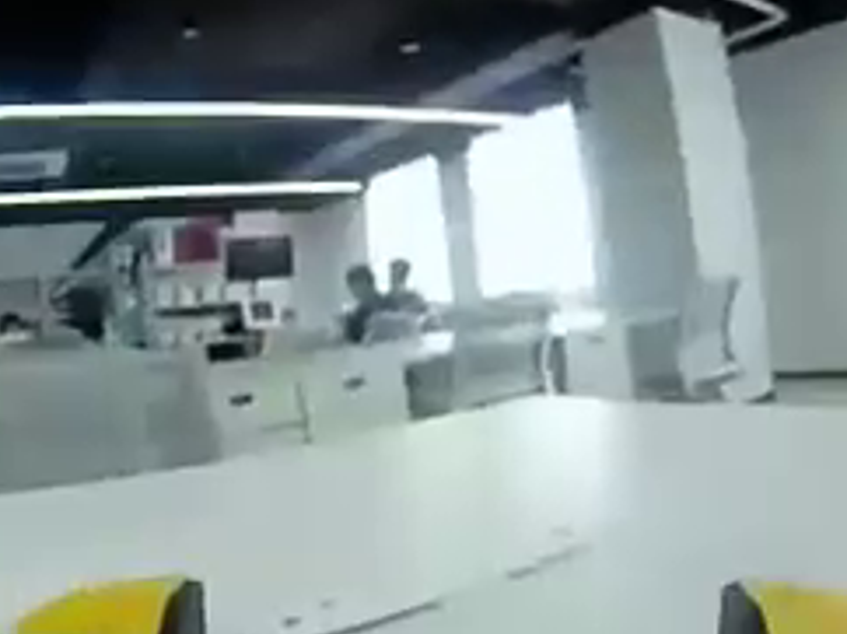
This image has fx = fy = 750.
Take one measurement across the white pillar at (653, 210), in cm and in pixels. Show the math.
Physical size ~ 110.7 cm
Opposite edges: (595, 218), (752, 199)
Size in the image = sqrt((752 - 595)**2 + (218 - 199)**2) = 158 px
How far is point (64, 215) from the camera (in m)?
5.423
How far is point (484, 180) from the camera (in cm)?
591.6
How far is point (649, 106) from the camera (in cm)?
482.8
